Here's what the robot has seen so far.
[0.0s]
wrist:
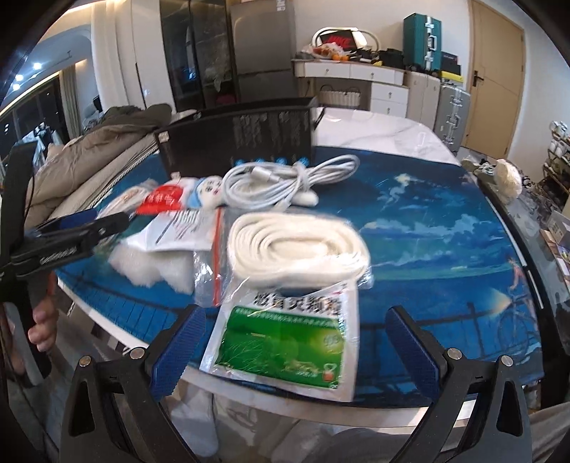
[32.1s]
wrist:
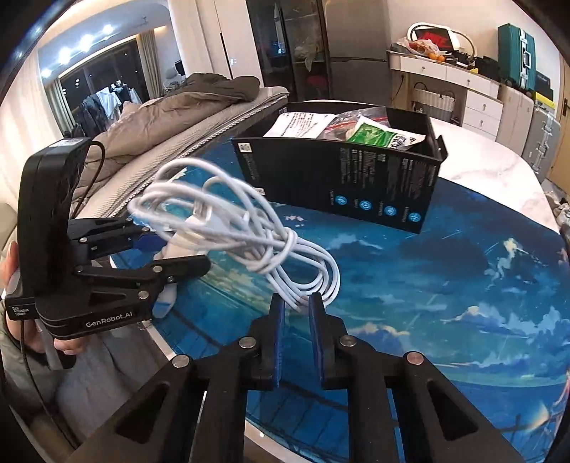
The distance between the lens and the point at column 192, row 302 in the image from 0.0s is 0.118 meters.
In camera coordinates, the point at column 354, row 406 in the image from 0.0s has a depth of 0.078 meters.
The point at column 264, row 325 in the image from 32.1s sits 0.088 meters from the camera.
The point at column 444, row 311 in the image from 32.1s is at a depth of 0.119 meters.
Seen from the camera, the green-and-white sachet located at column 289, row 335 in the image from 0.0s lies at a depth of 0.099 meters.
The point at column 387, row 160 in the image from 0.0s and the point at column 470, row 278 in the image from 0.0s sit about 0.164 meters from each other.
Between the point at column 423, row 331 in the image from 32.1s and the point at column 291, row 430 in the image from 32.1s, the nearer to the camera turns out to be the point at column 291, row 430 in the image from 32.1s.
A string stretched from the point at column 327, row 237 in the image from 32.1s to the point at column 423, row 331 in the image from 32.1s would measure 0.102 meters.
